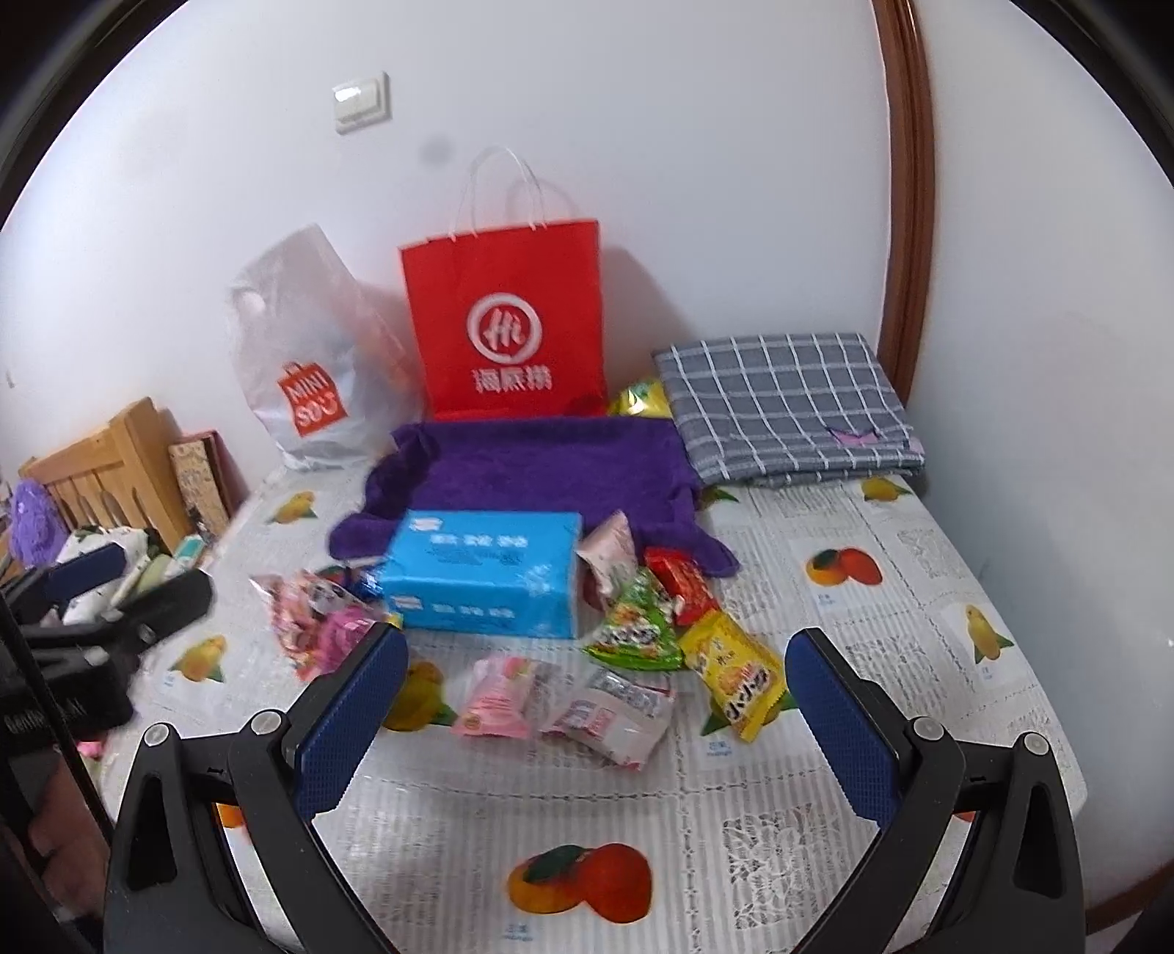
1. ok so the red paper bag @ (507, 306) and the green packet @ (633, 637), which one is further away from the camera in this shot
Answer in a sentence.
Given the red paper bag @ (507, 306) and the green packet @ (633, 637), the farther one from the lens is the red paper bag.
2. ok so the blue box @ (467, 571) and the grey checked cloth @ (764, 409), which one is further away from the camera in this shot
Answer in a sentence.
Given the blue box @ (467, 571) and the grey checked cloth @ (764, 409), the farther one from the lens is the grey checked cloth.
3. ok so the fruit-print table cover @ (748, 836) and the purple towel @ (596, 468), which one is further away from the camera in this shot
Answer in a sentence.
Given the fruit-print table cover @ (748, 836) and the purple towel @ (596, 468), the farther one from the lens is the purple towel.
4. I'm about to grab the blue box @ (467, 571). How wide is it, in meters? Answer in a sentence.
The blue box @ (467, 571) is roughly 0.099 meters across.
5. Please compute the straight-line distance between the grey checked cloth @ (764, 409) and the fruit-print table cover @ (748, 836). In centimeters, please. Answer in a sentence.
Between the grey checked cloth @ (764, 409) and the fruit-print table cover @ (748, 836), the distance is 47.5 centimeters.
